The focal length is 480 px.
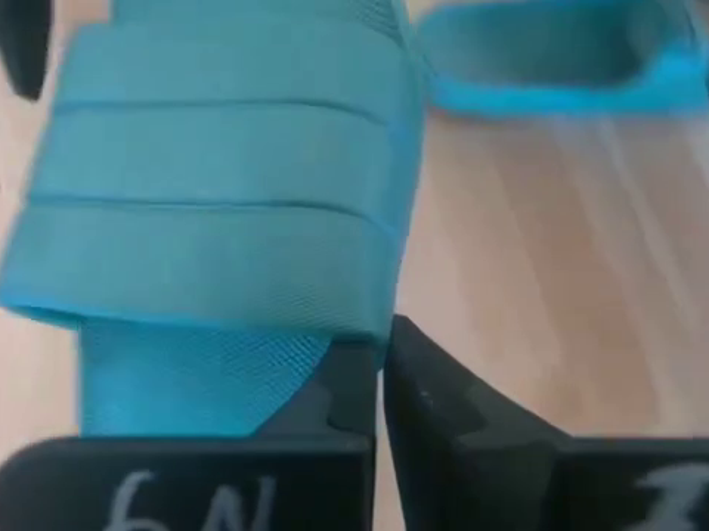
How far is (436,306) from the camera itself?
0.972ft

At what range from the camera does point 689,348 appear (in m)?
0.30

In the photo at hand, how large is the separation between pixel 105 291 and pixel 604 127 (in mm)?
347

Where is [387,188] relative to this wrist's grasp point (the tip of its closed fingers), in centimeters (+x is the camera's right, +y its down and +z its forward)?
(0.1, -3.8, 1.2)

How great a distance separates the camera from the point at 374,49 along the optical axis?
0.13 m

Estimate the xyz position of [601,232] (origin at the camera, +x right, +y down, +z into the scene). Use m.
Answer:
(0.163, -0.022, 0.319)

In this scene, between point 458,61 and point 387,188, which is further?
point 458,61

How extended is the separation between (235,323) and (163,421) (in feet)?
0.12

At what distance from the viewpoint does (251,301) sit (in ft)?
0.35

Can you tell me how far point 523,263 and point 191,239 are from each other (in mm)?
245

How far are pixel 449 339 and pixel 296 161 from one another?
200mm

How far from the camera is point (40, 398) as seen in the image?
0.27 metres

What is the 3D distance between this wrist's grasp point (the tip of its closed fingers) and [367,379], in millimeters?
37

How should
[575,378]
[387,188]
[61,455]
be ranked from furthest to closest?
[575,378] → [387,188] → [61,455]

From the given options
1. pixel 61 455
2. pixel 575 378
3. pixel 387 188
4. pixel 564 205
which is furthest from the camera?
pixel 564 205

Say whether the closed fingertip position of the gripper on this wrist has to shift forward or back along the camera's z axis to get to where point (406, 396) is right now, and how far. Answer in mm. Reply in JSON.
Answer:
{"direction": "back", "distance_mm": 31}

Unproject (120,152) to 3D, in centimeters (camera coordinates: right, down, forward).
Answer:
(-6.3, -3.0, 12.6)

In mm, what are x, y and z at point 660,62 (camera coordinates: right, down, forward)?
(193, -128, 302)

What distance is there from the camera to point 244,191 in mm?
116

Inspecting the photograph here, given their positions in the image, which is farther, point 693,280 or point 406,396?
point 693,280

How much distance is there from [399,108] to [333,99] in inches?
0.74

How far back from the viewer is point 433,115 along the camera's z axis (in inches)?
13.28

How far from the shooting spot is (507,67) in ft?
1.03

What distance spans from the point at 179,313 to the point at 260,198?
3.3 centimetres

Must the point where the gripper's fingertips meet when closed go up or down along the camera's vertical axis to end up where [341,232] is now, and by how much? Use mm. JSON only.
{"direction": "up", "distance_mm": 26}

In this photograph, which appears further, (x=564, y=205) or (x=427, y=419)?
(x=564, y=205)

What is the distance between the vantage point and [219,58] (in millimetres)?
133
